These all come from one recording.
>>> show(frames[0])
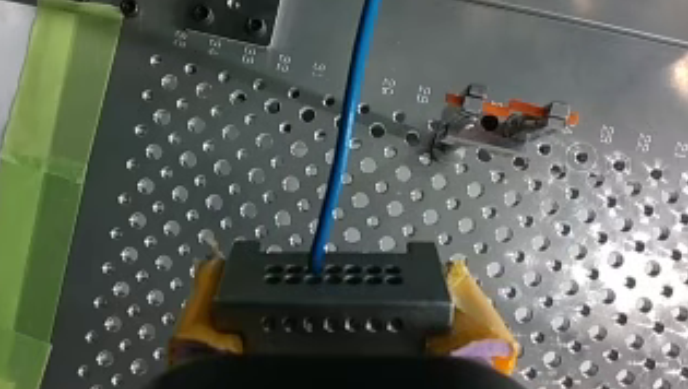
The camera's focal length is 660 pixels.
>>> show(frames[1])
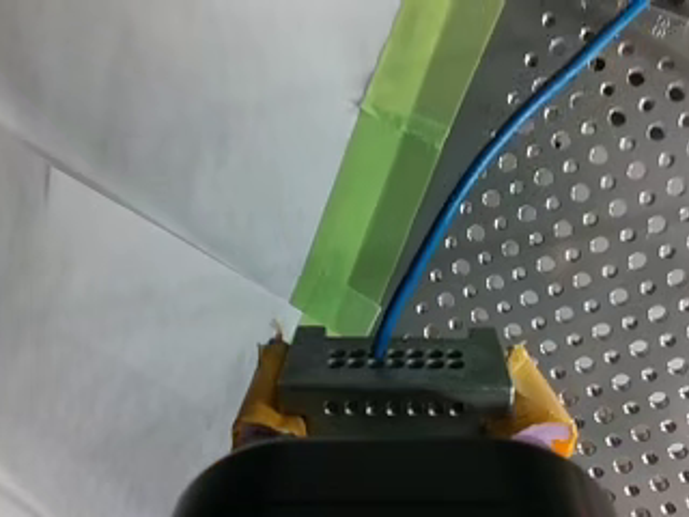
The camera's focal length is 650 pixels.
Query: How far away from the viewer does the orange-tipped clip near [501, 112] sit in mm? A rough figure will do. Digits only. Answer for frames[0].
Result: 204
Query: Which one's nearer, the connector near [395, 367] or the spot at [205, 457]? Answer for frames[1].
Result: connector near [395, 367]
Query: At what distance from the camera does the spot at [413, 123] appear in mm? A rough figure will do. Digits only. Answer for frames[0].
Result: 364
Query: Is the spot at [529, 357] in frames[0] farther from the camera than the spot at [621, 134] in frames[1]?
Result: yes
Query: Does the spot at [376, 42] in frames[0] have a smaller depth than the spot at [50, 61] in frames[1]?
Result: yes
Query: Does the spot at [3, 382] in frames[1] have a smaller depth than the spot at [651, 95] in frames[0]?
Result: no
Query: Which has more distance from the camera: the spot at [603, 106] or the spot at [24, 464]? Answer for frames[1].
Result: spot at [24, 464]
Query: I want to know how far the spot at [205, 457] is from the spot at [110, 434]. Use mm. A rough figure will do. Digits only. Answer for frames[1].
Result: 76
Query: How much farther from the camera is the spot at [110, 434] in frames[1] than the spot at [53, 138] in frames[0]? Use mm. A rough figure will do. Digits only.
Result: 78
